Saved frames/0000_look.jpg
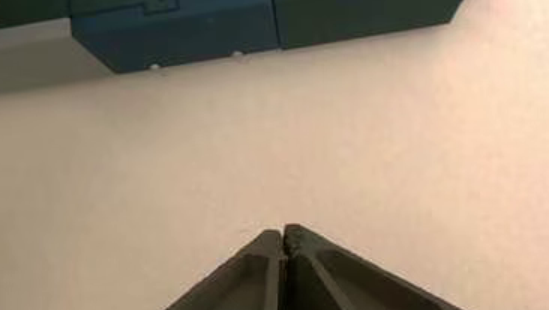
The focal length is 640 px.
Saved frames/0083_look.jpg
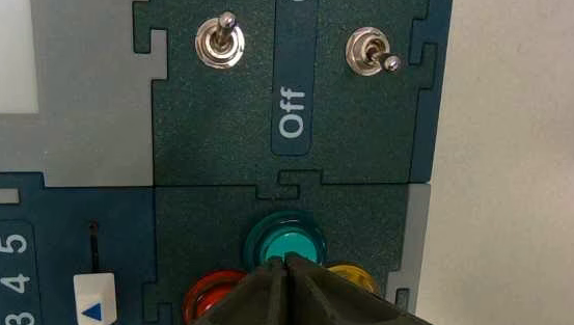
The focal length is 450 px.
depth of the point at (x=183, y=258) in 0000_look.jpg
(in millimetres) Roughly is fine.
373 millimeters
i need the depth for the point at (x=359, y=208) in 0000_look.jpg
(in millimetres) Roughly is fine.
370 millimeters
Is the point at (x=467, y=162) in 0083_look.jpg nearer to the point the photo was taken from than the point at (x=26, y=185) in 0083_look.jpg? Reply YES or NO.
NO
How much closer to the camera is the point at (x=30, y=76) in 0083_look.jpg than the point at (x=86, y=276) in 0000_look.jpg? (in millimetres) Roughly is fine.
233 millimeters
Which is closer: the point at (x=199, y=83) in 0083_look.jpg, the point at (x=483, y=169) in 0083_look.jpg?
the point at (x=199, y=83) in 0083_look.jpg
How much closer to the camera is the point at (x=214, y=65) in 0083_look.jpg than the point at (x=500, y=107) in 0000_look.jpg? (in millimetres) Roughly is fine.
217 millimeters
